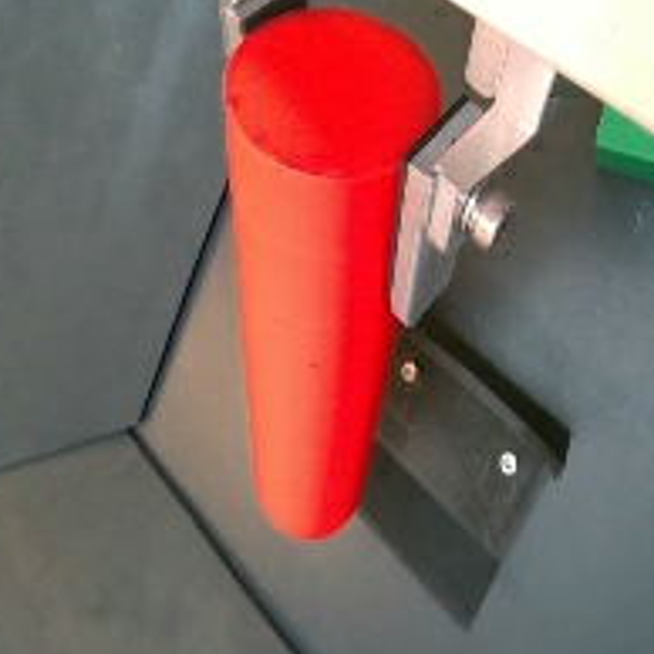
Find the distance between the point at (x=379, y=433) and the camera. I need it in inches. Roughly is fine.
15 in
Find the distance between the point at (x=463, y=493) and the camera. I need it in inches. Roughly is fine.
14 in
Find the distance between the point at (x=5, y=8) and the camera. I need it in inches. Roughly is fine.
14 in
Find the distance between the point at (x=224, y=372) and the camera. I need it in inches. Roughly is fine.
17 in
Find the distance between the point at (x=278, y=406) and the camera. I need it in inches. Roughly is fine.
6 in
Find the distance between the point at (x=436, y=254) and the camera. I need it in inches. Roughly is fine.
5 in
